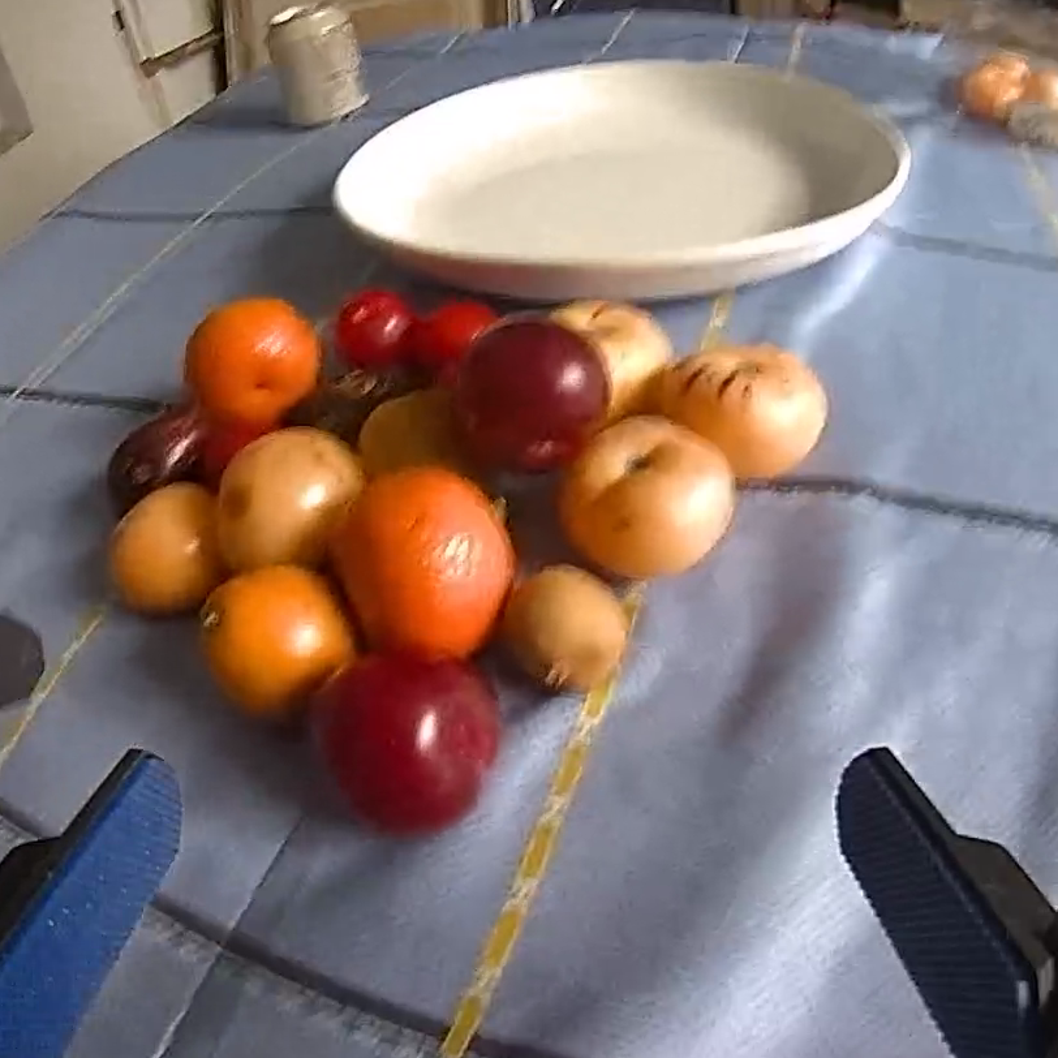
Question: I'd like the distance from the camera to the red apple at pixel [409, 740].
Options: 0.151 meters | 0.314 meters
Answer: 0.151 meters

Question: What's the red apple at pixel [409, 740]'s width?
Options: 0.037 meters | 0.010 meters | 0.019 meters | 0.005 meters
Answer: 0.037 meters

Question: distance from the wide empty white plate at pixel [624, 179] to the red apple at pixel [409, 740]?
Options: 0.675 meters | 0.310 meters | 0.142 meters
Answer: 0.310 meters

